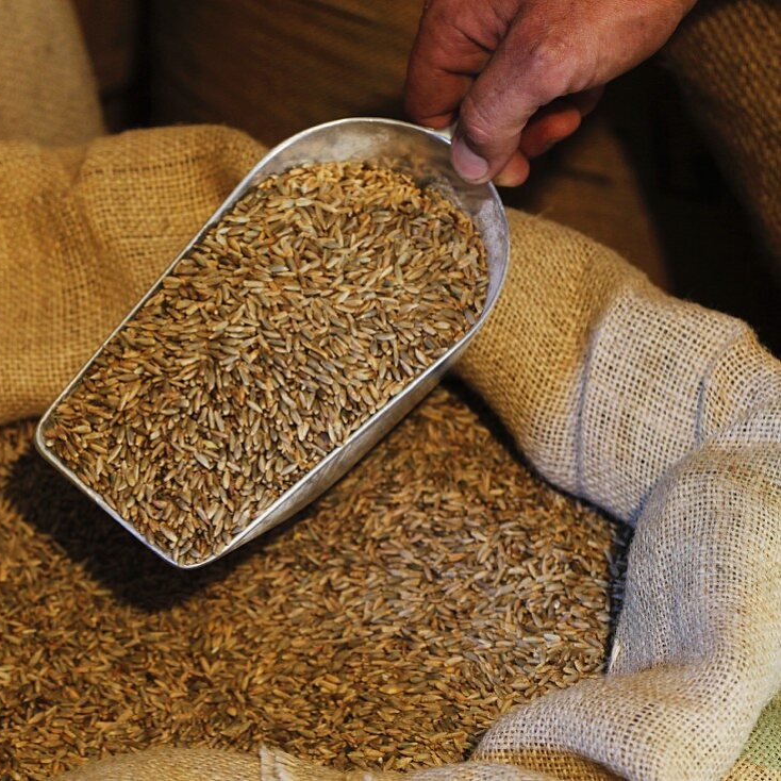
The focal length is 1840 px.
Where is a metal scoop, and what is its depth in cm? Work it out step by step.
Location: (328, 150)
Edge pixels: (163, 558), (444, 136)
Size in the image = √((444 − 163)² + (558 − 136)²) = 507 px
True size ≈ 21.0 cm
Distance from the camera = focal length × true size / size in the image = 1840 × 21.0 / 507 = 76.2 cm
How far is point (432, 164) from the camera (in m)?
0.773
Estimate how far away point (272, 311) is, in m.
0.742
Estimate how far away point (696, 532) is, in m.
0.692
